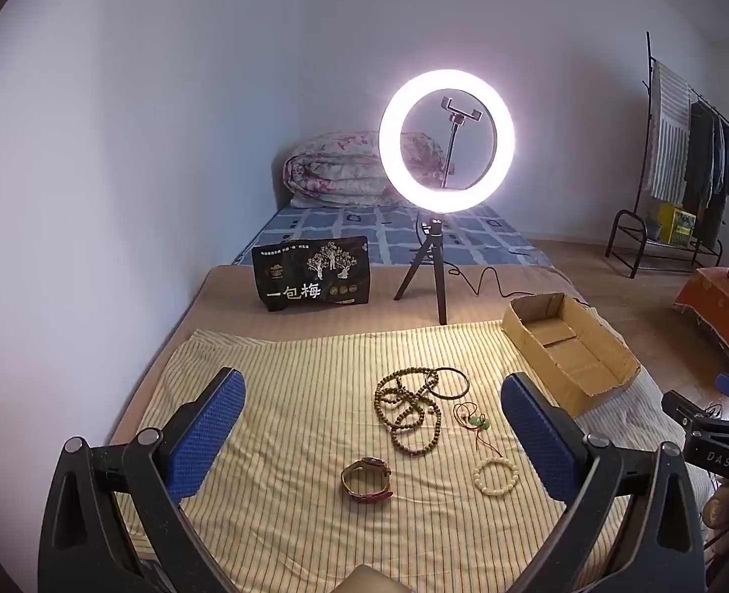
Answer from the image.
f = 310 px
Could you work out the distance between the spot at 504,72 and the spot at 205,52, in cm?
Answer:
164.1 centimetres
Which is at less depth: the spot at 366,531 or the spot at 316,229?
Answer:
The spot at 366,531, it seems.
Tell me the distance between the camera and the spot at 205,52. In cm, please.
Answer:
The spot at 205,52 sits about 50.1 centimetres away.
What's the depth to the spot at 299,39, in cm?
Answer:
About 125.7 centimetres from the camera.
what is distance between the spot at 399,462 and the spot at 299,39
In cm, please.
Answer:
About 192.9 centimetres apart.
